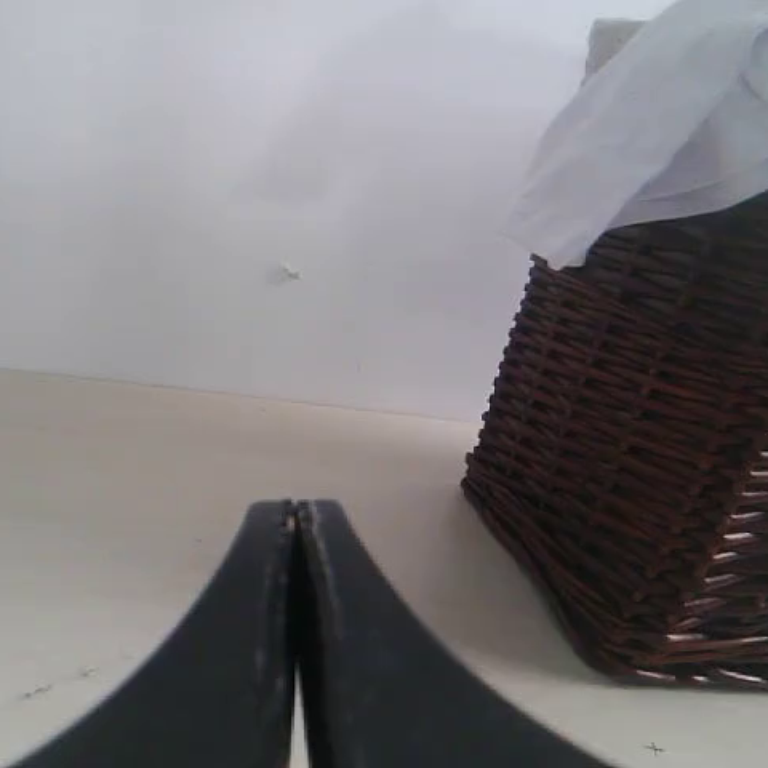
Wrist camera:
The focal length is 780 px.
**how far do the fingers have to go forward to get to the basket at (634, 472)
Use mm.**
307 mm

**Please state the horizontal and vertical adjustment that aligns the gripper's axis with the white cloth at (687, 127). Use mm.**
184 mm to the right and 38 mm up

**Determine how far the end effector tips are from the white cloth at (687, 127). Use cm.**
33.9 cm

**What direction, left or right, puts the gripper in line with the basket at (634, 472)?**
right

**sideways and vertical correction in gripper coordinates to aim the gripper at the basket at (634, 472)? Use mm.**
200 mm to the right and 159 mm down

